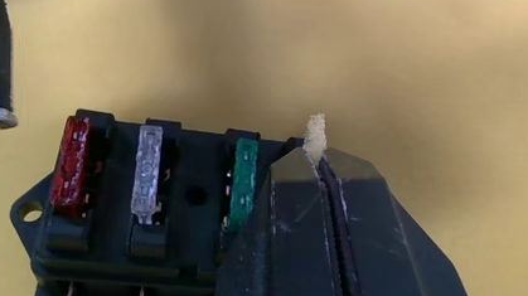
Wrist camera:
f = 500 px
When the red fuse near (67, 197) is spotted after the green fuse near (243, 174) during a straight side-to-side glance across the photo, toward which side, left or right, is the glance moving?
left
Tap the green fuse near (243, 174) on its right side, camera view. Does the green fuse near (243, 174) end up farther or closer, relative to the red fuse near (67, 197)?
closer
